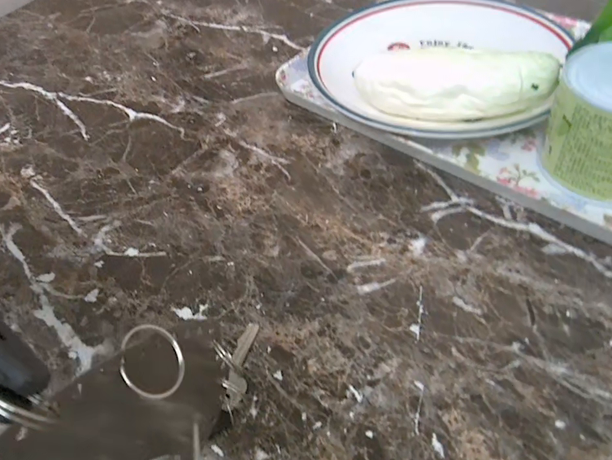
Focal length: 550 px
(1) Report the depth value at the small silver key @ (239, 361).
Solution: 30.0 centimetres
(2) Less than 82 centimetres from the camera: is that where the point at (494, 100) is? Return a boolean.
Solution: true
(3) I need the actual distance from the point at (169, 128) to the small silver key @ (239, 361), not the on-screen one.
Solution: 22.4 centimetres
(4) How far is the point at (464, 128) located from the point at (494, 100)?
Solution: 2.4 centimetres
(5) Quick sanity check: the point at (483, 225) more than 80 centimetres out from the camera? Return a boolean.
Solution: false
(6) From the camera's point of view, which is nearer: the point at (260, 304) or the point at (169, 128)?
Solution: the point at (260, 304)
